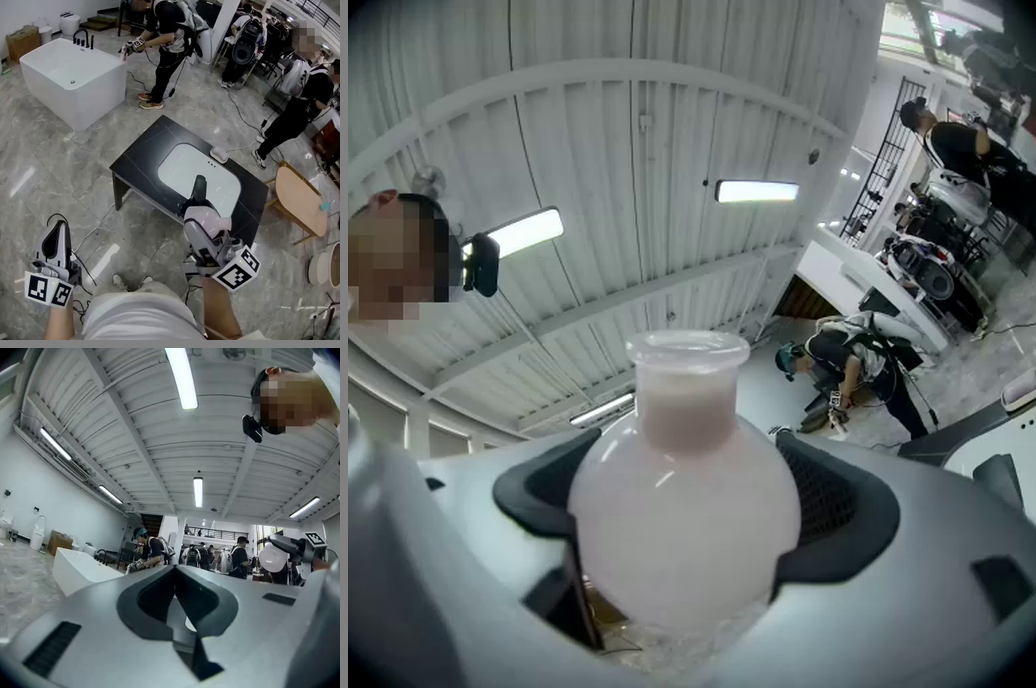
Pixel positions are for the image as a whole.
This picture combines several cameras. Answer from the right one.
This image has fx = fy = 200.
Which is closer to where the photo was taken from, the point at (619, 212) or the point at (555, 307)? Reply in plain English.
Going with the point at (619, 212).

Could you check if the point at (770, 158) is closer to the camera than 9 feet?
yes

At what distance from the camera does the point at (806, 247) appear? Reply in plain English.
Looks like 9.8 feet.

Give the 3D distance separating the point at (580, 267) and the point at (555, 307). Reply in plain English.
Roughly 1.6 feet in a straight line.

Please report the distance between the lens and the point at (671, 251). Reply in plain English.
Its depth is about 6.6 feet.

